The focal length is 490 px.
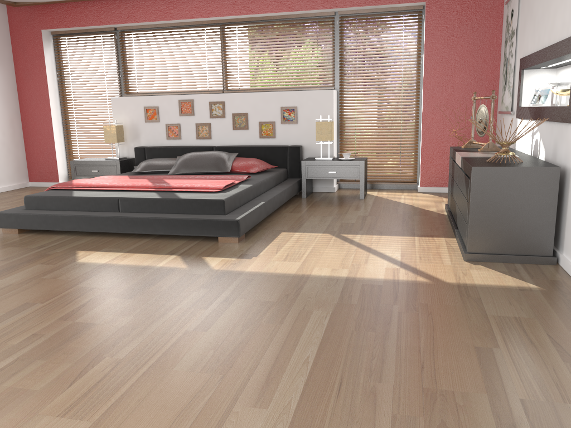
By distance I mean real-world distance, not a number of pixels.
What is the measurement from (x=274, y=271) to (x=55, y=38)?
553cm

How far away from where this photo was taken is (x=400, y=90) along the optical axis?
586cm

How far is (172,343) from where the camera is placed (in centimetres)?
213

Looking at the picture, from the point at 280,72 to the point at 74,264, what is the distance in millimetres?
3733

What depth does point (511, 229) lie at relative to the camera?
3.09 metres

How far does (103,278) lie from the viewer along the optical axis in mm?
2999

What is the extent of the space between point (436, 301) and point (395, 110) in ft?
12.4

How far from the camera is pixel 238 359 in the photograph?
6.51 feet

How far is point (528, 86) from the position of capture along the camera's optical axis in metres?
4.25

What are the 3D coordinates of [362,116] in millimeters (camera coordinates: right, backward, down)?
(927, -5979, -1177)

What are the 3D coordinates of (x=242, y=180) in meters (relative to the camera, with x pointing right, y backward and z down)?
(-0.41, -4.73, -0.32)

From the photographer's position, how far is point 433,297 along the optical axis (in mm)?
2577

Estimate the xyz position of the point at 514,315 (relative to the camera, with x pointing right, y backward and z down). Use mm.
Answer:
(1083, -2340, 479)

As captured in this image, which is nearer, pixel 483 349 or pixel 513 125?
pixel 483 349

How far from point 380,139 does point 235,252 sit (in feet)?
10.4

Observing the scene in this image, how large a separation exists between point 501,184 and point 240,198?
2064mm

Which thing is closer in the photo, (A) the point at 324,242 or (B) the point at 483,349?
(B) the point at 483,349

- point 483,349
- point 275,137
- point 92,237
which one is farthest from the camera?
point 275,137

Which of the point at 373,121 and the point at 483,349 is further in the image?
the point at 373,121

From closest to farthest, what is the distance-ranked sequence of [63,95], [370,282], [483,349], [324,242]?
[483,349]
[370,282]
[324,242]
[63,95]

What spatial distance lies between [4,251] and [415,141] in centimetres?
439

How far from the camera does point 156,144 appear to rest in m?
6.38

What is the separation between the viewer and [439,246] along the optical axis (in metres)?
3.54
